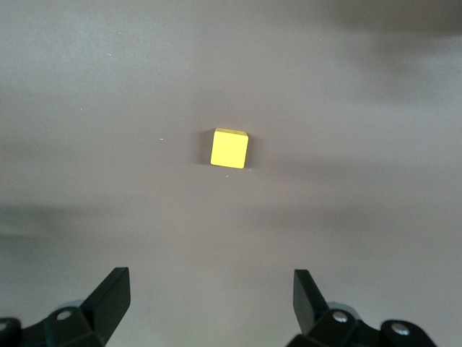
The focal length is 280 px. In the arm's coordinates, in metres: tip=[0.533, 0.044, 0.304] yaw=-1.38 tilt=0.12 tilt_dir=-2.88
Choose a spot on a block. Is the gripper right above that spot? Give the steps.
Block: pixel (229, 148)
Going straight down, the gripper lands at: (222, 166)
Offset right in the image ≈ 0.012 m
Offset up in the image ≈ 0.036 m
Image right, in the arm's axes = (cos(yaw), sin(yaw)) = (cos(-1.38), sin(-1.38)) = (0.190, -0.982)
Image up, in the arm's axes = (-sin(yaw), cos(yaw)) = (0.982, 0.190)
Move = offset right × image right + offset up × image up = 0.012 × (0.190, -0.982) + 0.036 × (0.982, 0.190) = (0.038, -0.005) m
Goal = tip + move = (0.533, 0.044) + (0.038, -0.005) = (0.571, 0.039) m
Distance to move = √(0.038² + (-0.005)²) = 0.038 m
Lined up (within 0.02 m)? 0.038 ≥ 0.02, so no
